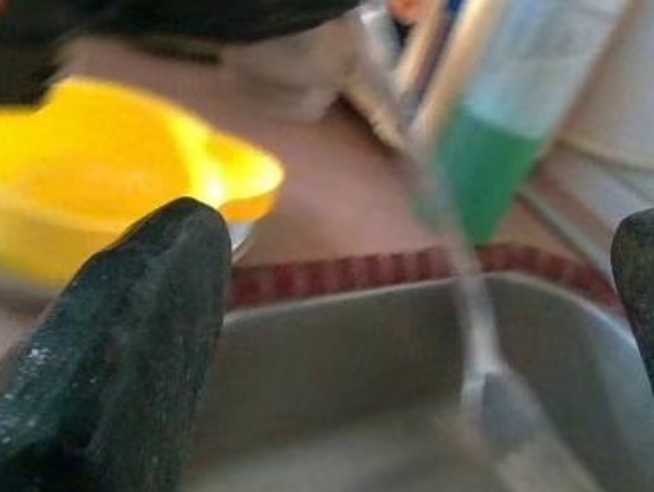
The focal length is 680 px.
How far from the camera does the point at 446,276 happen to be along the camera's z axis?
0.408 metres

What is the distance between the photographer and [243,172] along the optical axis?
0.306 m

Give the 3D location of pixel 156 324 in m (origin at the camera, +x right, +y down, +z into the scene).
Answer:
(-0.018, 0.008, 0.072)

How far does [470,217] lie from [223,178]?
171 mm

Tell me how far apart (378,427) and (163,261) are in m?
0.404

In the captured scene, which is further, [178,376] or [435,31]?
[435,31]

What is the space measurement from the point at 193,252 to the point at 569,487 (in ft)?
1.453

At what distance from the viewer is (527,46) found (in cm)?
34.9

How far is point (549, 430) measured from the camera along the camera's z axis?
0.465 m

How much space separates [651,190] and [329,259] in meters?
0.272

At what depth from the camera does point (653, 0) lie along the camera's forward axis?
0.470m

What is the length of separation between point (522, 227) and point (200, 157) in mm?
250

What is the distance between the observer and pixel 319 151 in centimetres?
45.3

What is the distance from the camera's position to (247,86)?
0.476 meters

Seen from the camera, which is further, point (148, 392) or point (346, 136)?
point (346, 136)

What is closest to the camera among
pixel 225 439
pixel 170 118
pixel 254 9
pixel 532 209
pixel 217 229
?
pixel 217 229

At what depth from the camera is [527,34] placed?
34.7 cm

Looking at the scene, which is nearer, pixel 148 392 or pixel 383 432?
pixel 148 392

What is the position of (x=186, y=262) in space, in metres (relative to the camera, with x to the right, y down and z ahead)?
(-0.017, 0.002, 0.083)

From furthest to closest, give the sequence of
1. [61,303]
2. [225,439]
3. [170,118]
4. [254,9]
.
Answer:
[225,439]
[170,118]
[254,9]
[61,303]

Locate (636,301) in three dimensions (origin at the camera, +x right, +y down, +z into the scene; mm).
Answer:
(43, 8, 93)

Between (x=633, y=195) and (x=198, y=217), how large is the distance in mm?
475

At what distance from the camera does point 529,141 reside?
0.378 meters
